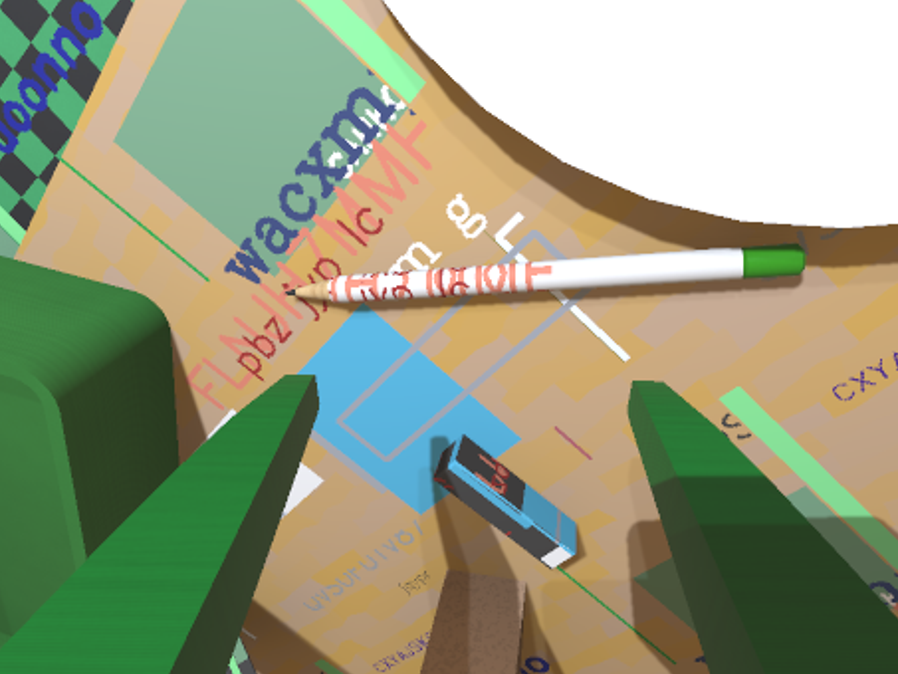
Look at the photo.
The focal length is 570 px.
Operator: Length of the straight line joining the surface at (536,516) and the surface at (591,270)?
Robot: 0.088 meters
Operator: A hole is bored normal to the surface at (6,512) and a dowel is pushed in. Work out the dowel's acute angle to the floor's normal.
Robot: 0°
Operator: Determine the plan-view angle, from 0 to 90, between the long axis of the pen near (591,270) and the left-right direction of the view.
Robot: 9°
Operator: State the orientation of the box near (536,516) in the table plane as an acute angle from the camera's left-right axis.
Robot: 39°
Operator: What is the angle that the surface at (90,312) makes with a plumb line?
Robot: 0°
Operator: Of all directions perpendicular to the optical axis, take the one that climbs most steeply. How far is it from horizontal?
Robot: 31°
